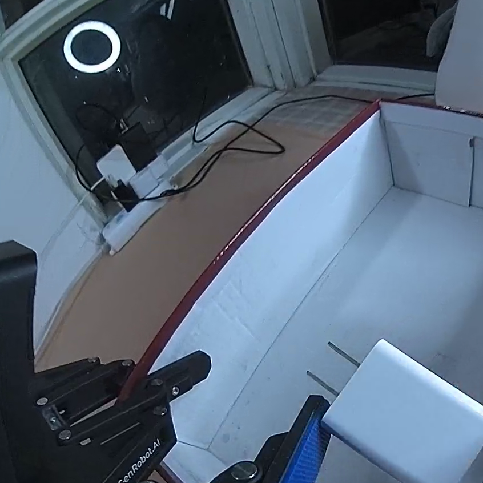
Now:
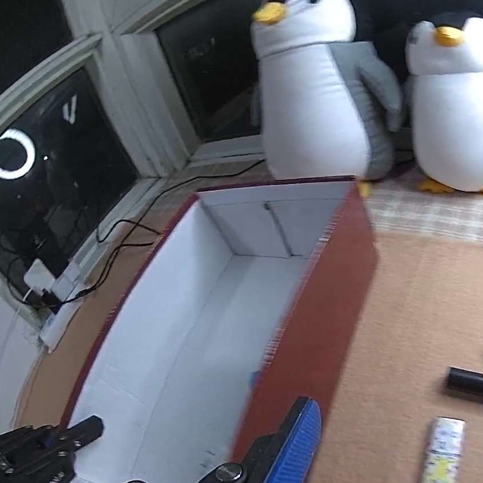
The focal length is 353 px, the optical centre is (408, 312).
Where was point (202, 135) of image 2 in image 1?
[334, 55]
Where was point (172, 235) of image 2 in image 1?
[343, 142]
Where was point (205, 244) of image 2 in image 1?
[371, 165]
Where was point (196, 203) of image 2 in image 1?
[376, 114]
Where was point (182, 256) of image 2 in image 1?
[347, 171]
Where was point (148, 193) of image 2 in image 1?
[261, 102]
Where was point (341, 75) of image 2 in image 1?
out of view
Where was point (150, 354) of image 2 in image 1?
[283, 280]
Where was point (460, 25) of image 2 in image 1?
out of view
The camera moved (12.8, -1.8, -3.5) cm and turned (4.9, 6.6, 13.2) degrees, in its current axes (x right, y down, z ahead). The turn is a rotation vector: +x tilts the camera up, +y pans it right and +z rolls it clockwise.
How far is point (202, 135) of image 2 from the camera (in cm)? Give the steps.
Same point in image 1: (334, 55)
Lens distortion: too large to triangulate
Depth ≈ 57.4 cm
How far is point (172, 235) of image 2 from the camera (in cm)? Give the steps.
Same point in image 1: (343, 142)
Lens distortion: too large to triangulate
Depth ≈ 28.2 cm
